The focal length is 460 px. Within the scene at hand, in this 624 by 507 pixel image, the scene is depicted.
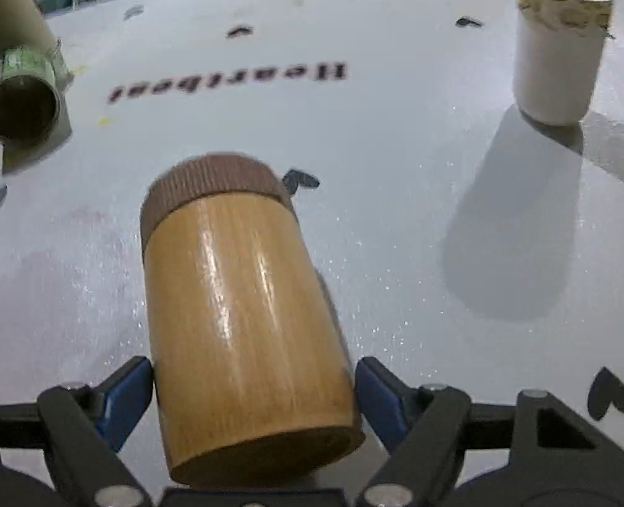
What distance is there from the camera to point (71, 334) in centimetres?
21.8

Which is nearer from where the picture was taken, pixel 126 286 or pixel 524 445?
pixel 524 445

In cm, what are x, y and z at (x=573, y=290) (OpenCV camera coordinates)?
(13.0, 1.8, 20.1)

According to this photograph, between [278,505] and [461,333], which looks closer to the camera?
[278,505]

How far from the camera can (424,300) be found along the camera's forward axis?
21.0cm

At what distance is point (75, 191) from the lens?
29.4 cm

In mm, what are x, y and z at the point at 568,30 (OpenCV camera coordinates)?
(152, -126, 214)

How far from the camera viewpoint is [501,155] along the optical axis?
265mm

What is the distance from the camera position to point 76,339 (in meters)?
0.22

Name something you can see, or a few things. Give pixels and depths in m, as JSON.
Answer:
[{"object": "white paper cup", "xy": [557, 46], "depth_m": 0.226}, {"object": "wooden cup", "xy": [242, 318], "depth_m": 0.118}]

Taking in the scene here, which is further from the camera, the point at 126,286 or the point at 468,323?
the point at 126,286

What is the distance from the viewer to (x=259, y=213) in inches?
5.64

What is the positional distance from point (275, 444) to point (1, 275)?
246 millimetres

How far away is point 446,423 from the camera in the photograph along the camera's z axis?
80 mm

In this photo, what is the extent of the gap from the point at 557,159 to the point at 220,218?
0.22 meters

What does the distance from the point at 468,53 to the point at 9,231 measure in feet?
1.27

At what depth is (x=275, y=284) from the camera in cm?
12.7

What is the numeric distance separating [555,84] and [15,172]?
0.41 m
